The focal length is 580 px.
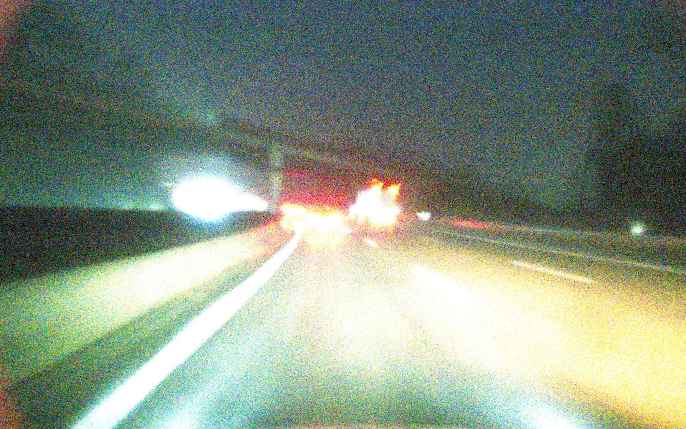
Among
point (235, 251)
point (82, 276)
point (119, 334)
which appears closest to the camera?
point (82, 276)

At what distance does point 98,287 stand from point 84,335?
809 millimetres

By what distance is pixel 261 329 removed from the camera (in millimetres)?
7567

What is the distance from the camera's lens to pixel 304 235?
3533 cm

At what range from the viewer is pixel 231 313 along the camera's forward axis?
8.89 m

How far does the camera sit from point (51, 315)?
5.99m

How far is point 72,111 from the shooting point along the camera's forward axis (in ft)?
116

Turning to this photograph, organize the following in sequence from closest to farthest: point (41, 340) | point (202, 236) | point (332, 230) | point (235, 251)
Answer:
point (41, 340) < point (202, 236) < point (235, 251) < point (332, 230)

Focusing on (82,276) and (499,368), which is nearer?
(499,368)

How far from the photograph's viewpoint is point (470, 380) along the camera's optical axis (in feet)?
17.9

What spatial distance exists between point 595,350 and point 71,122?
35784 millimetres

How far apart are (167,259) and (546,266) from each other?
10.9 m

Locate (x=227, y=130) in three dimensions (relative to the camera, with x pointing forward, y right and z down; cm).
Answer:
(4742, -1000, -628)

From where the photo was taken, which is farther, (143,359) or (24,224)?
(24,224)

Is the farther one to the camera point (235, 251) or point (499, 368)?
point (235, 251)

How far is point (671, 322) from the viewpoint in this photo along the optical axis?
8.32 m

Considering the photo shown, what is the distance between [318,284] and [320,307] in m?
3.13

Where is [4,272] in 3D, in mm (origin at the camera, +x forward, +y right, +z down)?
(5785, -3452, 593)

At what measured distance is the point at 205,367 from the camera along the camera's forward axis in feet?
19.1

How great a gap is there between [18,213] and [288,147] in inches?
1898

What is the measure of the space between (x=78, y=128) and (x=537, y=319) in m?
34.3

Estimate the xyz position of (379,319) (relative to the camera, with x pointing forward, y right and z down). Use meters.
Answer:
(8.47, 0.46, 1.51)

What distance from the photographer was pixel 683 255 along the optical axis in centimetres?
2144
